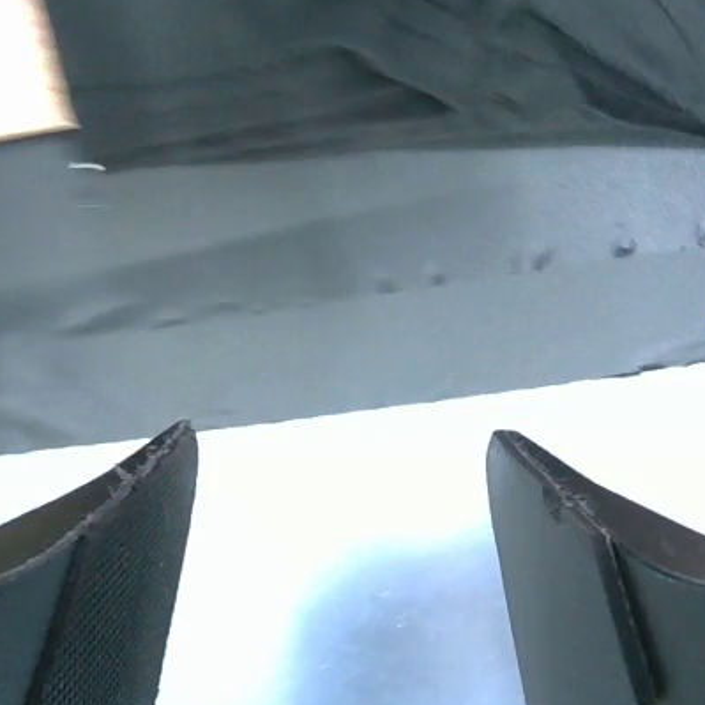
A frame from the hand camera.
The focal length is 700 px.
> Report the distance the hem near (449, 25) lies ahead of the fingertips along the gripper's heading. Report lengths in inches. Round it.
Approx. 4 in.
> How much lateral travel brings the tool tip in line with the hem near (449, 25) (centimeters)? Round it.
Probably 3 cm to the right.
